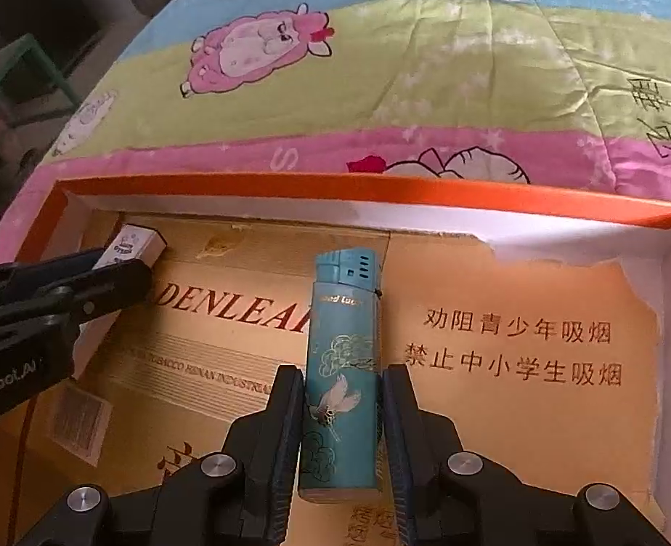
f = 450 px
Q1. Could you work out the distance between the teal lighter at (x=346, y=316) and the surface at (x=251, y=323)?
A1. 0.049 m or so.

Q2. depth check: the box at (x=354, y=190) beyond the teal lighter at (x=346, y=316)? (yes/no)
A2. Yes

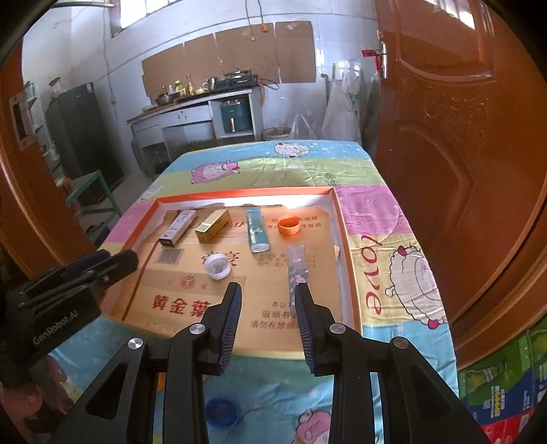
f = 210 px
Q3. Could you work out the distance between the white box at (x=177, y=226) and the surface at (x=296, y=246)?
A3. 0.178 m or so.

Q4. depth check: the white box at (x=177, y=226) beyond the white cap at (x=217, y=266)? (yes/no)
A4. Yes

